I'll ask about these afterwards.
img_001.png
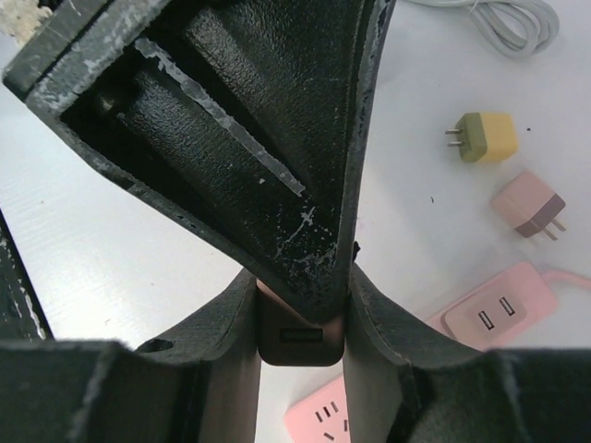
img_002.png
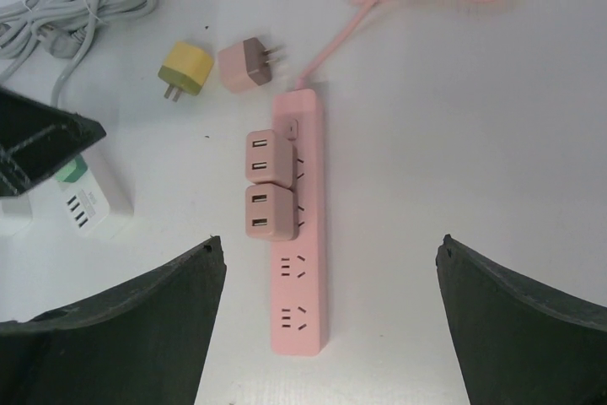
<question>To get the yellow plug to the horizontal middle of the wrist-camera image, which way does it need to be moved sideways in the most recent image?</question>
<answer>Right</answer>
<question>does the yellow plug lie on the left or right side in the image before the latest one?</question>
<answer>Right</answer>
